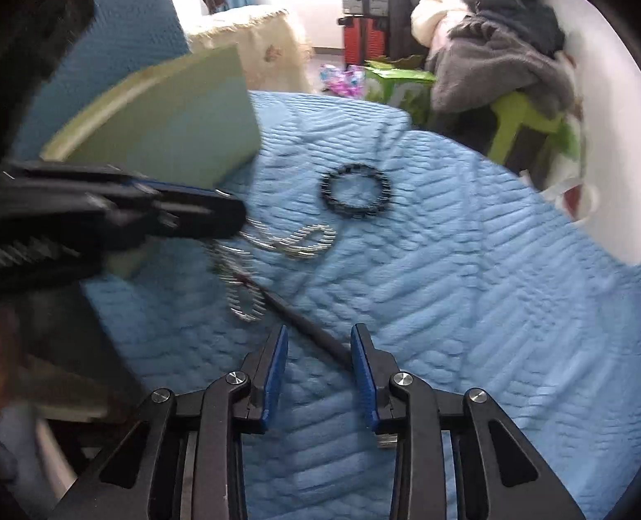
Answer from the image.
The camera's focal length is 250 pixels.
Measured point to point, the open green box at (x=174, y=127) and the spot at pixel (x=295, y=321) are 15.0 cm apart.
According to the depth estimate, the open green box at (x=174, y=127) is 13.2 cm from the camera.
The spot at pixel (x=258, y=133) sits 20.6 cm from the camera.
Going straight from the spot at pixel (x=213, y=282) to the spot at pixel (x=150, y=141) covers 10.4 cm.
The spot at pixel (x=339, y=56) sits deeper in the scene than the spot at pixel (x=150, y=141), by 144.8 cm.
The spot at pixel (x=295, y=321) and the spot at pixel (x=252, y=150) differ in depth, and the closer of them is the spot at pixel (x=295, y=321).
